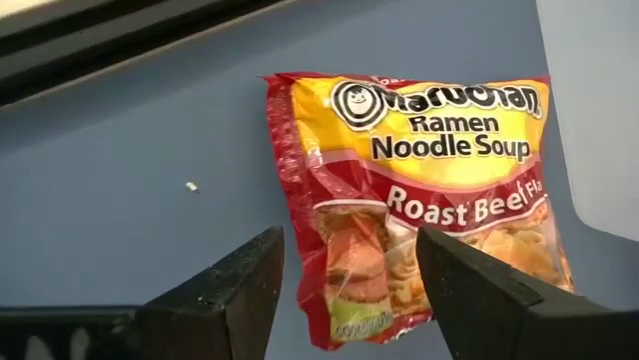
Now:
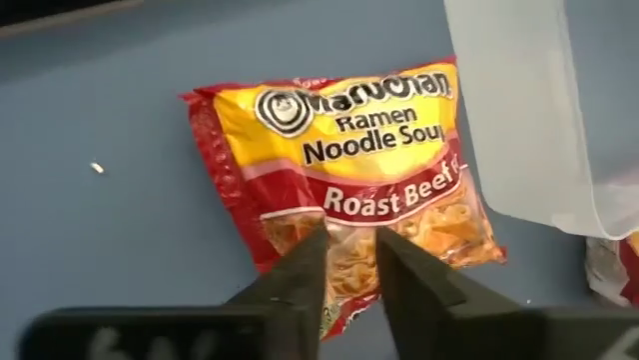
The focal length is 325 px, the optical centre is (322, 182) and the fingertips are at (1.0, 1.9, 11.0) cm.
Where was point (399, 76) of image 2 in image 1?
[484, 86]
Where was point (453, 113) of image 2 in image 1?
[539, 133]
